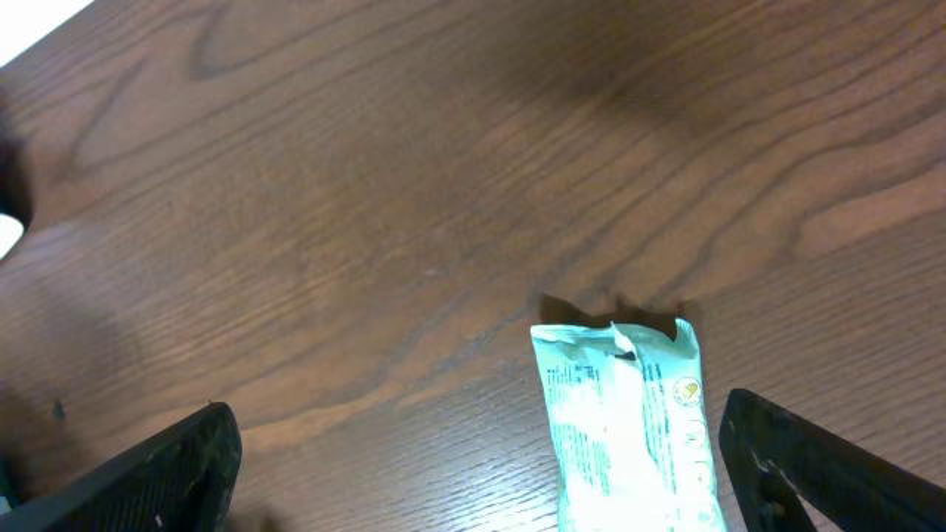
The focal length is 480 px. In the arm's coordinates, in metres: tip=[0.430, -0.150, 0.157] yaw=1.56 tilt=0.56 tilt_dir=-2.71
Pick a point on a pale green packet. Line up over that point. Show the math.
Pale green packet: pixel (623, 376)
Going straight down, the gripper lands at: (546, 355)
Gap right in the picture ≈ 0.035 m
Gap up in the picture ≈ -0.007 m
Picture right, in the arm's axes = (cos(yaw), sin(yaw)) = (cos(1.56), sin(1.56)) = (0.011, 1.000)
Picture up, in the arm's axes = (-sin(yaw), cos(yaw)) = (-1.000, 0.011)
Move = gap right × picture right + gap up × picture up = 0.035 × (0.011, 1.000) + (-0.007) × (-1.000, 0.011) = (0.007, 0.035) m
Goal = tip + move = (0.430, -0.150) + (0.007, 0.035) = (0.437, -0.115) m
Length of the move = √(0.007² + 0.035²) = 0.036 m
Lined up before the move (within 0.02 m)? 0.036 ≥ 0.02, so no
